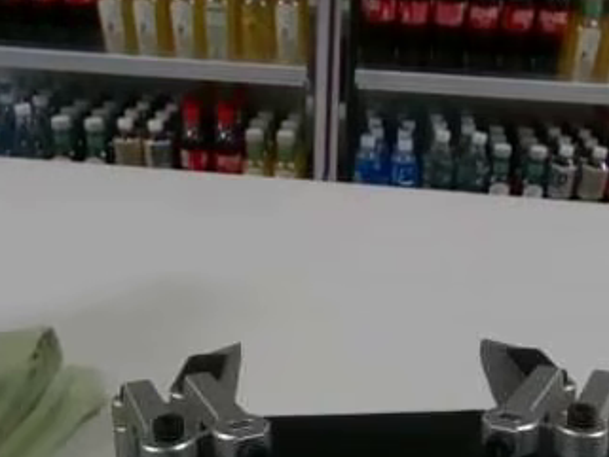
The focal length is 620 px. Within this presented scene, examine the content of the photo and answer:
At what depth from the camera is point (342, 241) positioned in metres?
0.47

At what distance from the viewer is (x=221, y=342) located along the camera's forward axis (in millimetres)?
359

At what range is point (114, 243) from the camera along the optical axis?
46.3cm

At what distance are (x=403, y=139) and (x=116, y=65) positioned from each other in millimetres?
614

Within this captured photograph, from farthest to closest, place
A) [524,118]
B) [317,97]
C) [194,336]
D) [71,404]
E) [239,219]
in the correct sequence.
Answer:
[524,118] → [317,97] → [239,219] → [194,336] → [71,404]

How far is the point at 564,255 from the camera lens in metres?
0.46

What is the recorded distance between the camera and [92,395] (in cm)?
31.7

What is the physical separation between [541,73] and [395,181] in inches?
15.09

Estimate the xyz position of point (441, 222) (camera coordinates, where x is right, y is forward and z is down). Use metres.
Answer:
(0.112, 0.501, -0.004)

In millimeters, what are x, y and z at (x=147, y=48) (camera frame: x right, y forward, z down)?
(-321, 1350, -371)

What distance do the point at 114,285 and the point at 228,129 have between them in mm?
1018

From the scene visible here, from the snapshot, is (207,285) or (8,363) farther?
(207,285)

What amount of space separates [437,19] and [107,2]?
667 millimetres

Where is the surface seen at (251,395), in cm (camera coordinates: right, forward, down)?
(-2.7, 31.9, 8.6)

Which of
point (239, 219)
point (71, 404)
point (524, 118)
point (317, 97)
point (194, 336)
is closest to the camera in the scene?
point (71, 404)

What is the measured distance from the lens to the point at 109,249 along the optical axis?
457 mm

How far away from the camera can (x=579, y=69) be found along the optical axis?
1.24 meters

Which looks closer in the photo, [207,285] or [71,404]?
[71,404]

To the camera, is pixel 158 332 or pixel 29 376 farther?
pixel 158 332

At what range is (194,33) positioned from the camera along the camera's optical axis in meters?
1.33

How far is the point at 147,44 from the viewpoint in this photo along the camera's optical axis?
1.35m

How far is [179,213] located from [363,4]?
2.942 ft

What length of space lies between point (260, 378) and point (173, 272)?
4.95 inches
